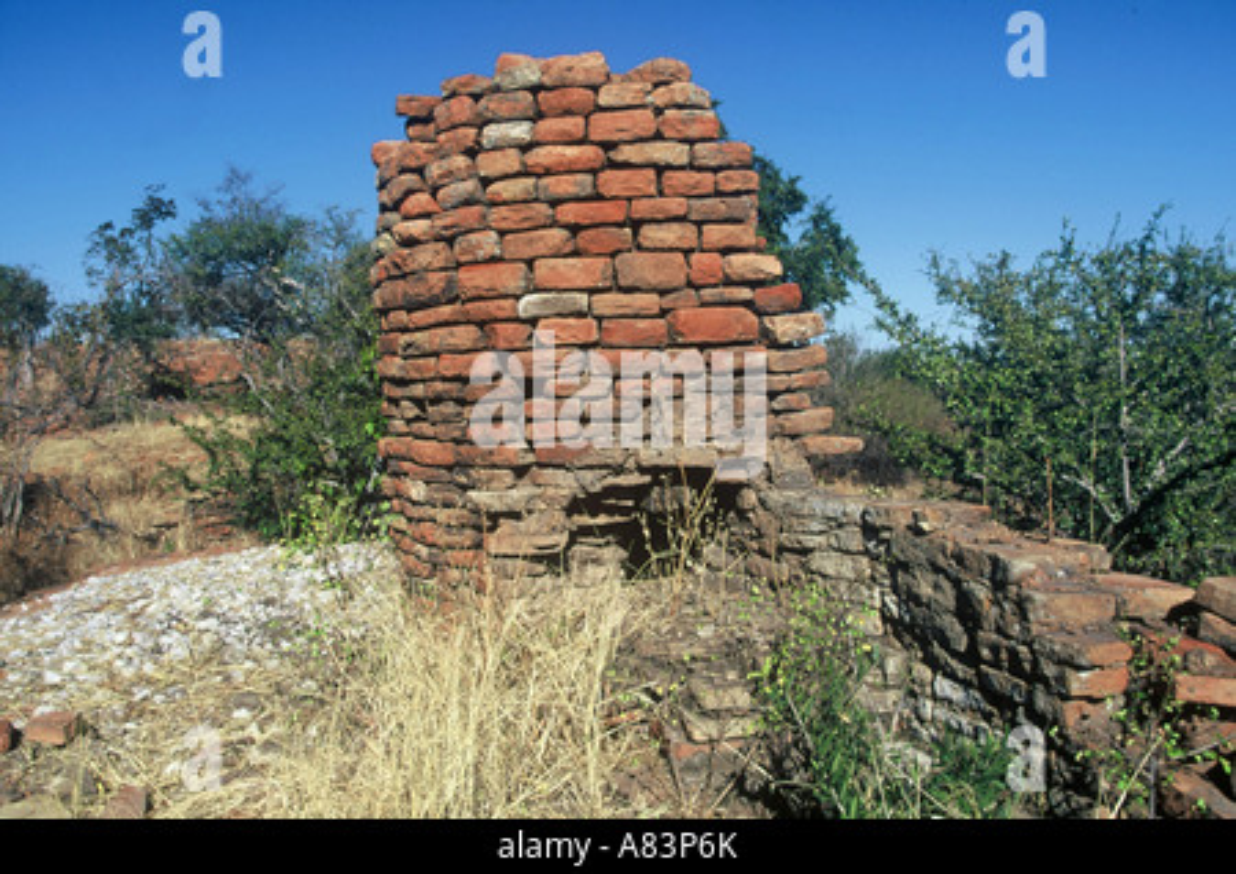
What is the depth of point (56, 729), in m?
2.931
